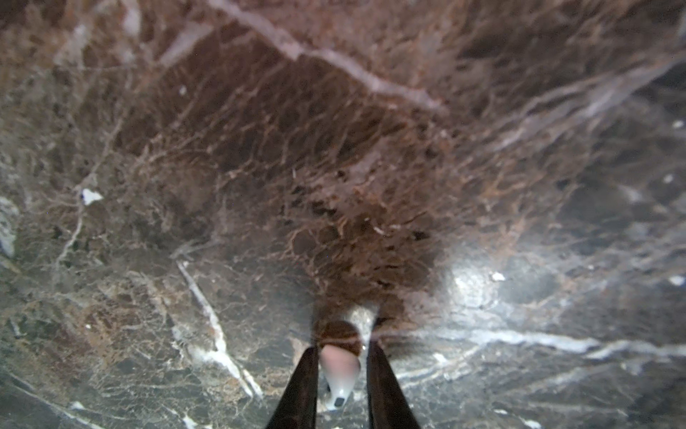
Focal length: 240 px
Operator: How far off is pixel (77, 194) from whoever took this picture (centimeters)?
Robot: 9.4 cm
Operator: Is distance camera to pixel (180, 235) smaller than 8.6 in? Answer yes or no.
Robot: yes
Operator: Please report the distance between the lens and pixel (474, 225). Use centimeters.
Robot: 7.3 cm
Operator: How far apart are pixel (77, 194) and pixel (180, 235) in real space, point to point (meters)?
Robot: 0.044 m
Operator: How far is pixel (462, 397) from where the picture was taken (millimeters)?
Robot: 95 mm
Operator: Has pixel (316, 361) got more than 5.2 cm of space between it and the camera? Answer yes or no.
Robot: yes
